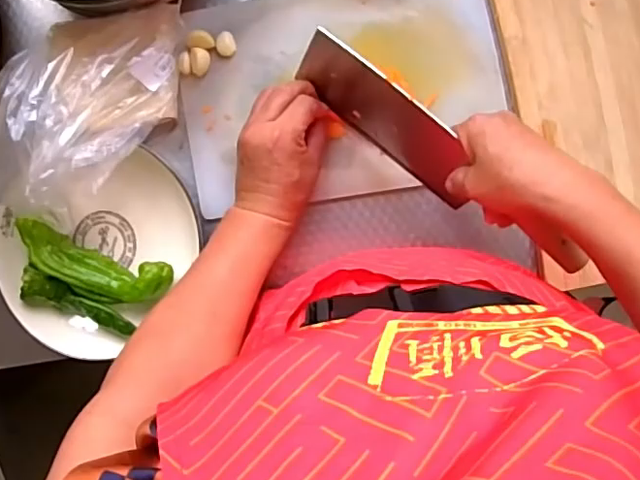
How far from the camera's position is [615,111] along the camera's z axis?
1.736 feet

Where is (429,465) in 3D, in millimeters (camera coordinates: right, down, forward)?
(37, 74, 187)

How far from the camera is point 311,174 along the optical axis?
1.614 feet

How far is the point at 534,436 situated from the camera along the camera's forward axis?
163 millimetres

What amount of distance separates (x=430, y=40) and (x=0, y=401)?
90.0cm

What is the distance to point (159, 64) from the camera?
19.16 inches

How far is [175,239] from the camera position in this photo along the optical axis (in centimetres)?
51.7

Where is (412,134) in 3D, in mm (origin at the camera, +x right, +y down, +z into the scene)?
(86, -99, 547)

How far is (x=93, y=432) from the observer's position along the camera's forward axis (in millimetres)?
324

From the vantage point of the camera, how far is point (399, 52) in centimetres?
52.8

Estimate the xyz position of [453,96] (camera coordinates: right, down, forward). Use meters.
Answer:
(0.123, -0.133, 0.530)

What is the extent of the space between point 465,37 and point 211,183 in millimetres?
273

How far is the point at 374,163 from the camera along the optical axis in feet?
1.73

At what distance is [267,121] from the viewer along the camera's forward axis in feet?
1.52
